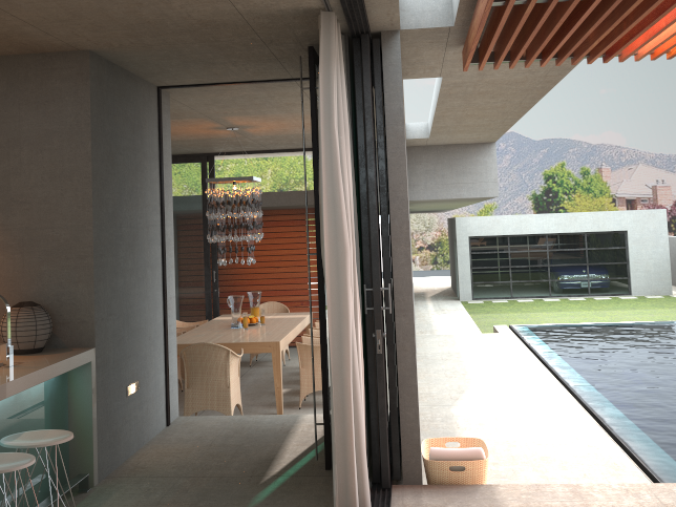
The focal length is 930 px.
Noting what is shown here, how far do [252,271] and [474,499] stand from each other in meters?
13.6

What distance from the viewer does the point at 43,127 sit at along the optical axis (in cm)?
633

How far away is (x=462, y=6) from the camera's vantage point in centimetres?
553

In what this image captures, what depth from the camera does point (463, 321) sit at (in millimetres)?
24509

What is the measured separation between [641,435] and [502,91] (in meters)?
3.49

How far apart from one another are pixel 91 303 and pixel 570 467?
3986 mm

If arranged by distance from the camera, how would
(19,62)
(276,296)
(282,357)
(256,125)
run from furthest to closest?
(276,296) → (282,357) → (256,125) → (19,62)

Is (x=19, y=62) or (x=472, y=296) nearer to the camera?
(x=19, y=62)

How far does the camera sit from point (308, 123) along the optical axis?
37.8 feet

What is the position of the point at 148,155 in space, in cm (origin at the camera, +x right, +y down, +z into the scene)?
(-160, -82, 772)

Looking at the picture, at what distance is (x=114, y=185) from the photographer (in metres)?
6.81

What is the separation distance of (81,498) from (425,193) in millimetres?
10510

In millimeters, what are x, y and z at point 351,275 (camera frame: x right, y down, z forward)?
(77, 129, 5654)

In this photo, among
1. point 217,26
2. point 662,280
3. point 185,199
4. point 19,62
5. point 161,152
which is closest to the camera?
point 217,26

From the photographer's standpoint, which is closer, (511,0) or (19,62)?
(511,0)

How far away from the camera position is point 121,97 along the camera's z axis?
23.0ft

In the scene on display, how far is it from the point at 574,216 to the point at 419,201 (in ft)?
52.3

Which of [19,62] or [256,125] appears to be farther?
[256,125]

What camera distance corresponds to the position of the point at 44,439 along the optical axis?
495 centimetres

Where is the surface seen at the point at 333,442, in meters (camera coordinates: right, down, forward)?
(-0.03, 1.06, 5.40)

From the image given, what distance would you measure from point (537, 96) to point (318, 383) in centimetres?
388

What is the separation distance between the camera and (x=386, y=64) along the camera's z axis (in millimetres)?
6129

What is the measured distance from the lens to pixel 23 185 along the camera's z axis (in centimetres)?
635
